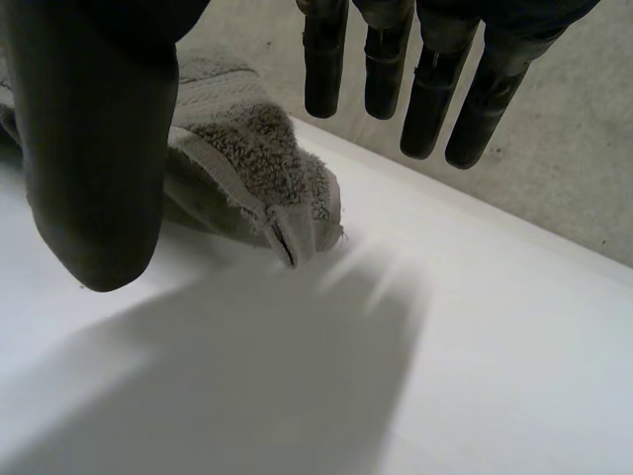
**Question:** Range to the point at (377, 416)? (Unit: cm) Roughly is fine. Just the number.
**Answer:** 24

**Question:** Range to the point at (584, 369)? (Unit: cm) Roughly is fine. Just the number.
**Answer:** 32

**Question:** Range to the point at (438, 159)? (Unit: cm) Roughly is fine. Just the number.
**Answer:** 61

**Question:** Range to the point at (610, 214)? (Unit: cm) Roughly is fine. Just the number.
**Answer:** 53

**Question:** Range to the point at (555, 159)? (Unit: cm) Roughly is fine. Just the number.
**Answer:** 55

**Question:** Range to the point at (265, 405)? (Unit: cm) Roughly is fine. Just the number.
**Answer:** 23

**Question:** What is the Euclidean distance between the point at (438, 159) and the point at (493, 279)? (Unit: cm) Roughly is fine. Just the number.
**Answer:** 28

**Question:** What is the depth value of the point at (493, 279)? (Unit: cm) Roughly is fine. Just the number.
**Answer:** 39

